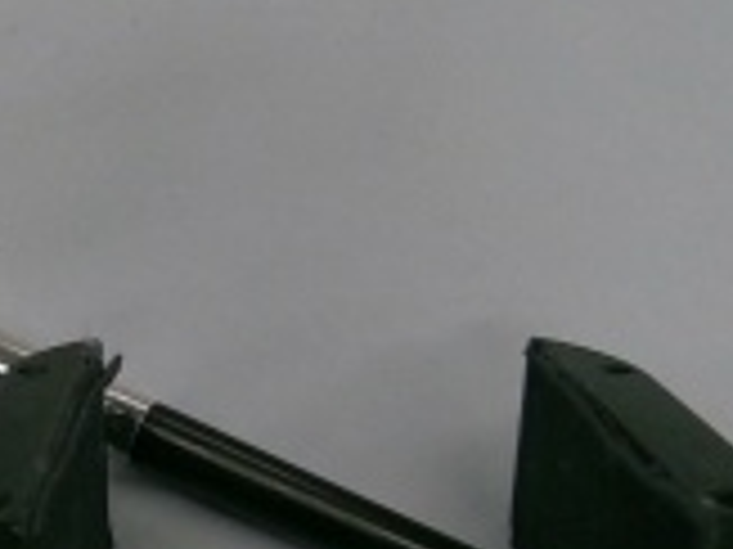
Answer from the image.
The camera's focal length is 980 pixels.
How far off is the brush near (164, 438) from the spot at pixel (146, 56), in m?
roughly 0.058m
What's the camera depth reading for the brush near (164, 438), in m?
roughly 0.107m
How far is the spot at pixel (618, 348) away from the spot at pixel (618, 452), in m?
roughly 0.049m
Give me the depth of the spot at pixel (87, 272). Answer in m.
roughly 0.119m
